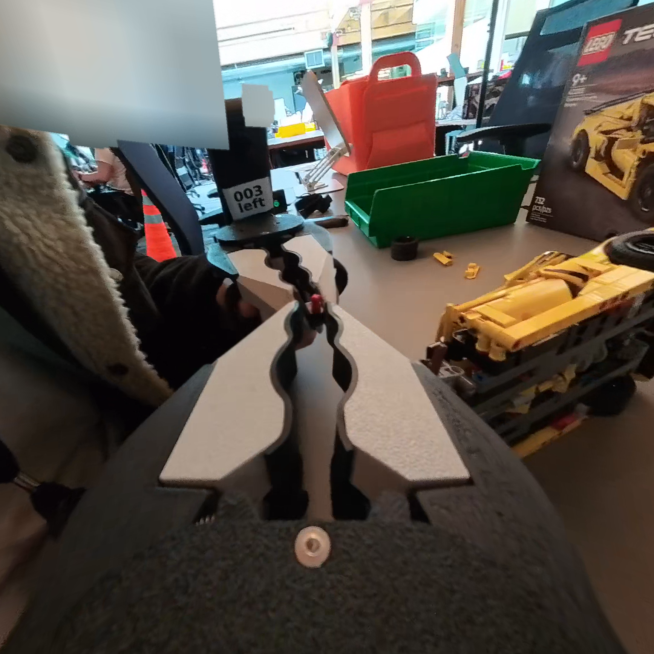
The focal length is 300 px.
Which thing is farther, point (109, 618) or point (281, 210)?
point (281, 210)

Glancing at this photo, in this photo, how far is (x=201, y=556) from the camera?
46 millimetres

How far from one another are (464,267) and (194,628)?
0.50m

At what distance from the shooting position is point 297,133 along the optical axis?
11.070 ft

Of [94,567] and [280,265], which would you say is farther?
[280,265]

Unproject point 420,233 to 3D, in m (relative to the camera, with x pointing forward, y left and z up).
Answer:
(0.567, -0.168, 0.170)

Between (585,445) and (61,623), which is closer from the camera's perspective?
(61,623)

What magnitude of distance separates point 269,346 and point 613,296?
172 millimetres

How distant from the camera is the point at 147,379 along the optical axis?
0.25m

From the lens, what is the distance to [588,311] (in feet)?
0.51

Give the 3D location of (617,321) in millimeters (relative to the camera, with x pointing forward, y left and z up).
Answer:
(181, -167, 3)

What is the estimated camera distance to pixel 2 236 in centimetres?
15.3

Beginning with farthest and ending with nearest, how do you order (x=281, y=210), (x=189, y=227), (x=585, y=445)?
(x=189, y=227) > (x=281, y=210) > (x=585, y=445)

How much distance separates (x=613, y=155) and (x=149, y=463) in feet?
2.05

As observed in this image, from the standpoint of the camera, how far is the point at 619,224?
1.459ft

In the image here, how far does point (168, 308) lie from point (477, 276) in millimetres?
400

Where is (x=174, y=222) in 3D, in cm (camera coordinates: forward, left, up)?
(99.1, 50.3, 34.0)

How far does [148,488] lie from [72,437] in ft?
0.83

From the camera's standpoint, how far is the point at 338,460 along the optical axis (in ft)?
0.74

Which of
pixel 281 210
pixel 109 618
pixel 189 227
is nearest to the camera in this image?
pixel 109 618

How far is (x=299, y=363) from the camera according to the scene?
0.33m

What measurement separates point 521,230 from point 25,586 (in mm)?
732

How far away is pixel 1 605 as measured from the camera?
17.2 centimetres
